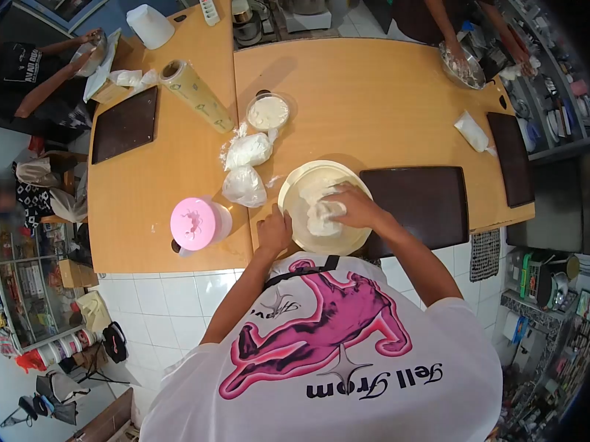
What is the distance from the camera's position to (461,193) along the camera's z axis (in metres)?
0.58

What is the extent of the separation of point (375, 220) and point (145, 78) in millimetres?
884

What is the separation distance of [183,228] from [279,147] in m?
0.34

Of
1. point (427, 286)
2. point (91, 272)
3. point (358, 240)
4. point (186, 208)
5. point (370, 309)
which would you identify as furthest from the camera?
point (91, 272)

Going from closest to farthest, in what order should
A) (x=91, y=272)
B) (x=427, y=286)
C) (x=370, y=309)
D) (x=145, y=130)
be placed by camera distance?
(x=370, y=309)
(x=427, y=286)
(x=145, y=130)
(x=91, y=272)

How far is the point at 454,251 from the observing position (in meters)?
1.28

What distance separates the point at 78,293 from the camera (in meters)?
1.28

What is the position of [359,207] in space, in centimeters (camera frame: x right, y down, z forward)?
(13.3, -2.7, 45.1)

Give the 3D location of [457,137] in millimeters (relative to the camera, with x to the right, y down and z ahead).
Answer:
(544, -273, 569)

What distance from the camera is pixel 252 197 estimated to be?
1.742ft

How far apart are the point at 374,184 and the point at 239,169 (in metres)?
0.70

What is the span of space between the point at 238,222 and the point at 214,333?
332mm

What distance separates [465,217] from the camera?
577mm

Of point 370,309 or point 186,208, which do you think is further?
point 186,208

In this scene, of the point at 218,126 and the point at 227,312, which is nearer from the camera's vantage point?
the point at 227,312

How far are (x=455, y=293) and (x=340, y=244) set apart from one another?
0.31m

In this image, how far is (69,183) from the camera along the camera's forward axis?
97.1 cm

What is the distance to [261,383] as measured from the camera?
185mm

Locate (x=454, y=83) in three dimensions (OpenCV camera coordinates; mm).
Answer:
(620, -516, 578)

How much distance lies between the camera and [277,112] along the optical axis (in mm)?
575

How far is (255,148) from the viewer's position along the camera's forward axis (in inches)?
21.94

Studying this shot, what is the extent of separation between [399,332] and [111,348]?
2.35m
